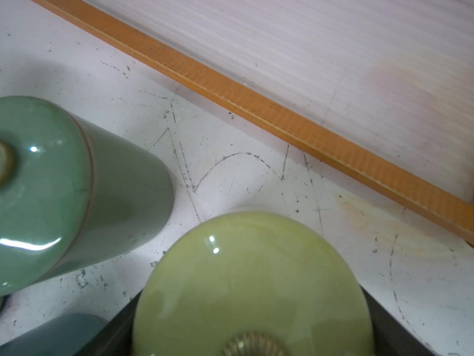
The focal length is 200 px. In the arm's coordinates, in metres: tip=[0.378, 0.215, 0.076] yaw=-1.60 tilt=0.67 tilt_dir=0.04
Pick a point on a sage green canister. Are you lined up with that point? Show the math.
Sage green canister: at (78, 200)
Spot straight below the gripper: (249, 287)
Gap right in the image ~ -0.067 m
Gap up in the image ~ 0.035 m
Image right, in the arm's axes = (cos(yaw), sin(yaw)) = (cos(-1.60), sin(-1.60)) = (-0.029, -1.000)
Image up, in the arm's axes = (-sin(yaw), cos(yaw)) = (1.000, -0.029)
Move = gap right * image right + gap up * image up = -0.067 * (-0.029, -1.000) + 0.035 * (1.000, -0.029) = (0.037, 0.066) m
Target = tip + move = (0.378, 0.215) + (0.037, 0.066) = (0.415, 0.281) m
Distance to move = sqrt(0.037**2 + 0.066**2) = 0.076 m
Lined up (within 0.02 m)? 0.076 >= 0.02, so no
